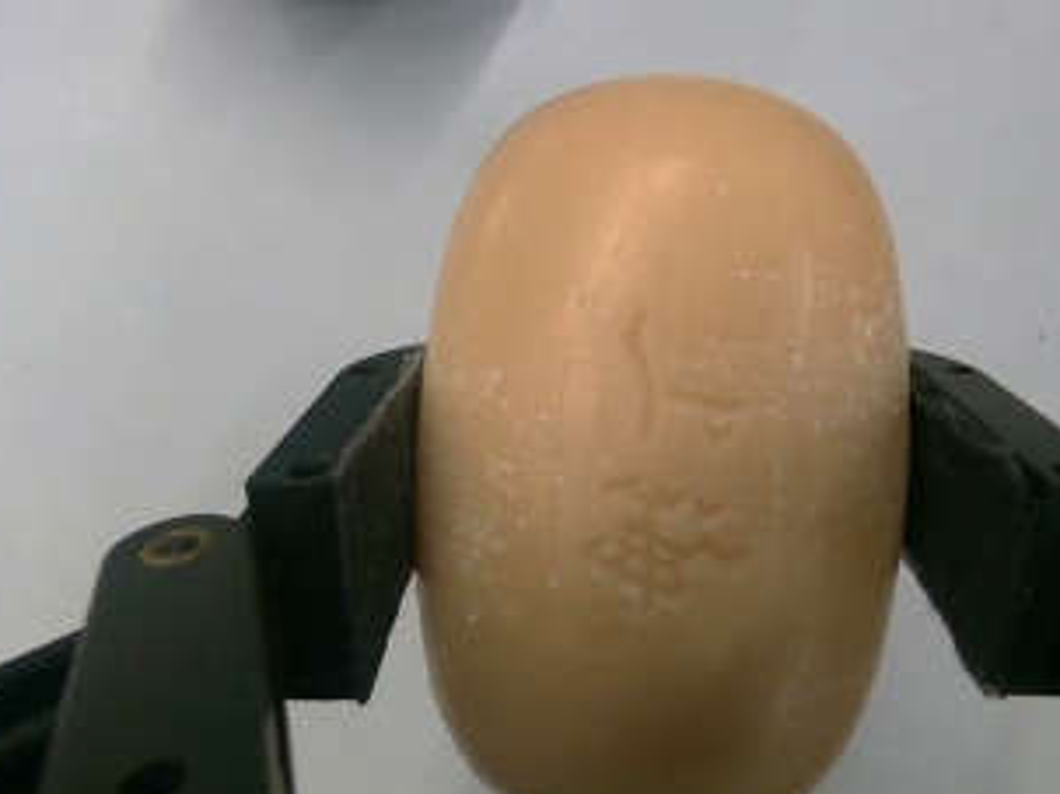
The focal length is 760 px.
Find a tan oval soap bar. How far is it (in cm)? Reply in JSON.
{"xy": [662, 397], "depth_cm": 7.9}
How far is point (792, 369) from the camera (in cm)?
8.1
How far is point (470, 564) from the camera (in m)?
0.085
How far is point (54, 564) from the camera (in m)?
0.184
